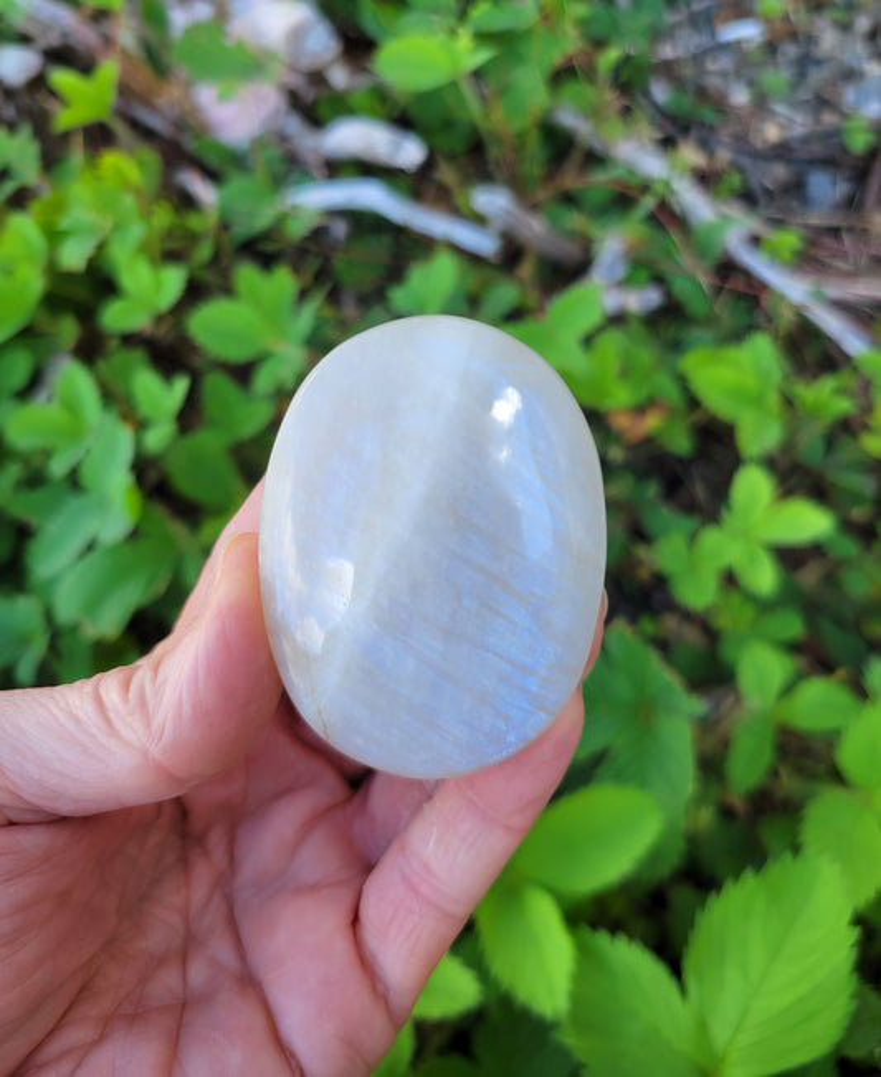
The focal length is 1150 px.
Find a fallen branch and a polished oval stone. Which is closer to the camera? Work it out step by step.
Fallen branch: at (734, 237), depth ≈ 33.8 cm
Polished oval stone: at (432, 547), depth ≈ 19.7 cm
Comparison: 19.7 < 33.8
Answer: polished oval stone
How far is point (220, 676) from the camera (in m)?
0.193
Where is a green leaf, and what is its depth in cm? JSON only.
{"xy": [643, 730], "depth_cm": 24.7}
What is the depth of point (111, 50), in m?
0.344
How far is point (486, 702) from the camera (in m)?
0.203
